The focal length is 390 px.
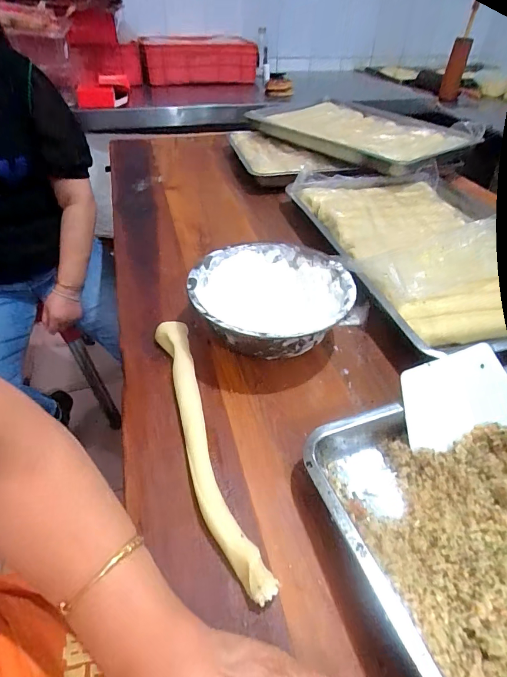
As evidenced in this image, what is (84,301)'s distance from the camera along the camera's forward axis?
2.879ft

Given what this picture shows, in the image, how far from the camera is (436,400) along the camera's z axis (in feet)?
1.41

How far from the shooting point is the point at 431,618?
294 millimetres

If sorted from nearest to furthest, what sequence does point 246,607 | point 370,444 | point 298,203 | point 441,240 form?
point 246,607
point 370,444
point 441,240
point 298,203

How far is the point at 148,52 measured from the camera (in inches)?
54.47

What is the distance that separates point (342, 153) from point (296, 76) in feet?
4.21

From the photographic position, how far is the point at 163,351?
21.48 inches

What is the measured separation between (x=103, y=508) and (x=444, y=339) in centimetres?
46.6

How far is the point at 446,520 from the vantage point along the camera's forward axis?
351 millimetres

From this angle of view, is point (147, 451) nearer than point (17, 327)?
Yes

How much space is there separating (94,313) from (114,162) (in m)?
0.55

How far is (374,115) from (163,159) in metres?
0.69

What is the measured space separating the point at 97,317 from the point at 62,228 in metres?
0.20

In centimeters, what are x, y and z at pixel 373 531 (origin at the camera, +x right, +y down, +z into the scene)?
(11.0, 17.7, 35.4)

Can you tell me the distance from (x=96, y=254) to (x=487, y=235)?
785mm

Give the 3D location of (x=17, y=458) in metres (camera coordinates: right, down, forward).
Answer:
(-0.150, 0.076, 0.245)

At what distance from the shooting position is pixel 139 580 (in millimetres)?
262

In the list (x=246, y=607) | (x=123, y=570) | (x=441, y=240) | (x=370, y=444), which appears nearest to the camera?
(x=123, y=570)

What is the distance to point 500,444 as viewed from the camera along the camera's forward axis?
0.41 metres

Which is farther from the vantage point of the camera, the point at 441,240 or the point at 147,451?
the point at 441,240

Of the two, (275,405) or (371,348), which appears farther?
(371,348)

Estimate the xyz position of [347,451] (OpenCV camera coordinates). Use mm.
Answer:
(101, 121, 415)

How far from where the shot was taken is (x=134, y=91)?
154.8 centimetres
